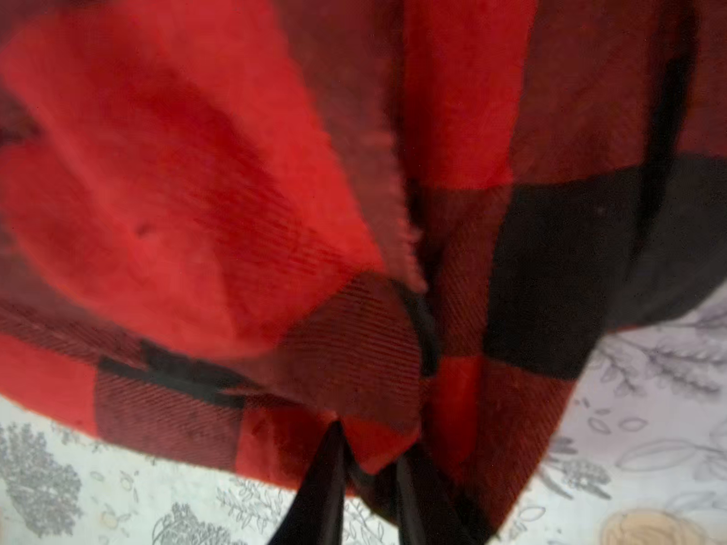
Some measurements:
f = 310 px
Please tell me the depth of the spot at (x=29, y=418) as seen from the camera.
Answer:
15.2 centimetres
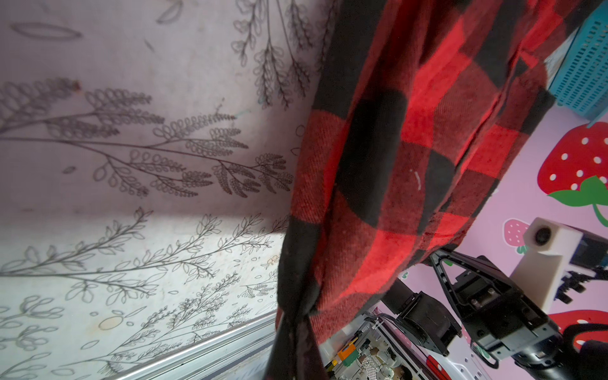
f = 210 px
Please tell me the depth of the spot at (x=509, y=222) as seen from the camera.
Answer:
57.3 centimetres
